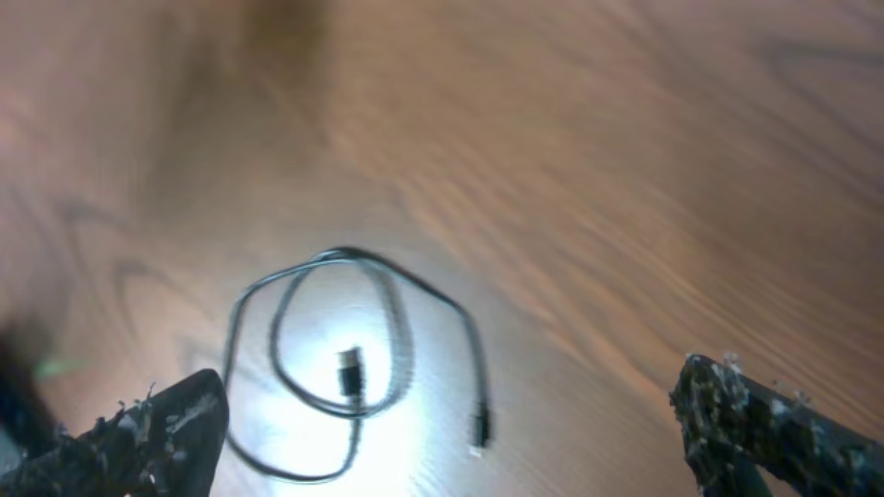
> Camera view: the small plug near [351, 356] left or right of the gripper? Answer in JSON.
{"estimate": "left"}
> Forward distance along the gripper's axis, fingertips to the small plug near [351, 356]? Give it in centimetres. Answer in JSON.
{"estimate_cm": 21.6}
